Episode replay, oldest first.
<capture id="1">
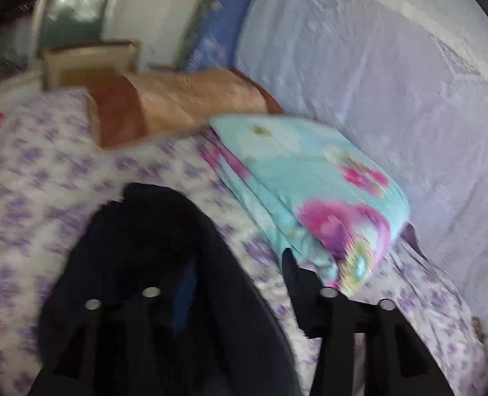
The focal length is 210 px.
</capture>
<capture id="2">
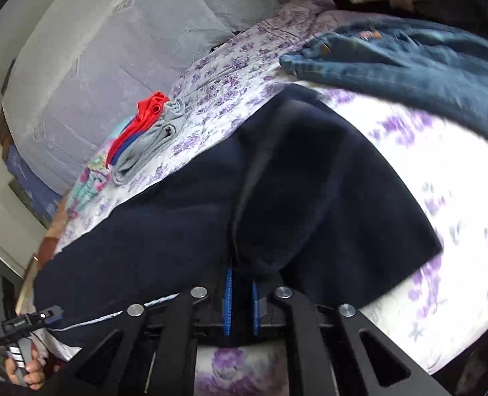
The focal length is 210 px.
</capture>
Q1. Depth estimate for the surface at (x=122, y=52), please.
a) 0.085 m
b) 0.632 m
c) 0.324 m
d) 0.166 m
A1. b) 0.632 m

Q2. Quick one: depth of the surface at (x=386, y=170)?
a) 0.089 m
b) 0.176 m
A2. a) 0.089 m

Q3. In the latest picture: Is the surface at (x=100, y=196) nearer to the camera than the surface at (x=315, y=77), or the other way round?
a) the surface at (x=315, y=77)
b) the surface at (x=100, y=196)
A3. a) the surface at (x=315, y=77)

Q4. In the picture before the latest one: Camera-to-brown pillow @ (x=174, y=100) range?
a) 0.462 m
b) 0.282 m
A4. a) 0.462 m

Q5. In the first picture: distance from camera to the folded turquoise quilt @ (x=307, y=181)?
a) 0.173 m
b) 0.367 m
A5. b) 0.367 m

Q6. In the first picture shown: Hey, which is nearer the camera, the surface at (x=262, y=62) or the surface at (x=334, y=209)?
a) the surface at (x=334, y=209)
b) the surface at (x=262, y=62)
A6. a) the surface at (x=334, y=209)

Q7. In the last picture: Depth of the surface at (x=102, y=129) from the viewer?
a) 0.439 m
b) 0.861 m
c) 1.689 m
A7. b) 0.861 m

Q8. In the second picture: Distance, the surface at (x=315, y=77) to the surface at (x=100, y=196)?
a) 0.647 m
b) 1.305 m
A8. a) 0.647 m

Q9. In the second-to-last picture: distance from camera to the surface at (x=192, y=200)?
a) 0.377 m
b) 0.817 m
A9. a) 0.377 m

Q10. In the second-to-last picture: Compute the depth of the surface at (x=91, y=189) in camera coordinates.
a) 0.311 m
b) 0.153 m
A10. a) 0.311 m

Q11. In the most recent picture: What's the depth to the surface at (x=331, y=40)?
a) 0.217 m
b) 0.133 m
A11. a) 0.217 m

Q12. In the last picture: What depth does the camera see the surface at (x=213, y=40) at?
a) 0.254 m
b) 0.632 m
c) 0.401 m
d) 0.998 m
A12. b) 0.632 m

